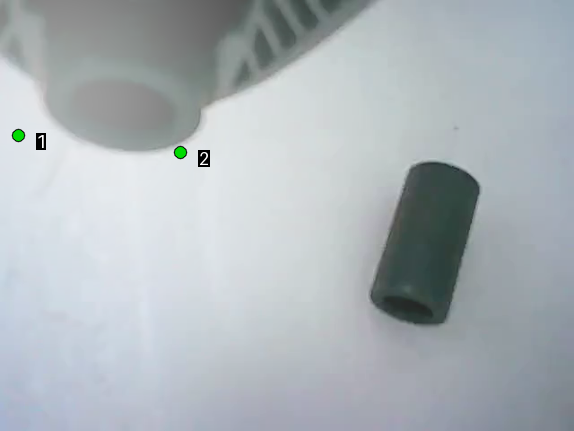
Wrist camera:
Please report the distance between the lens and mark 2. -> Depth: 26.3 centimeters.
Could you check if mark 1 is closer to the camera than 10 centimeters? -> nope
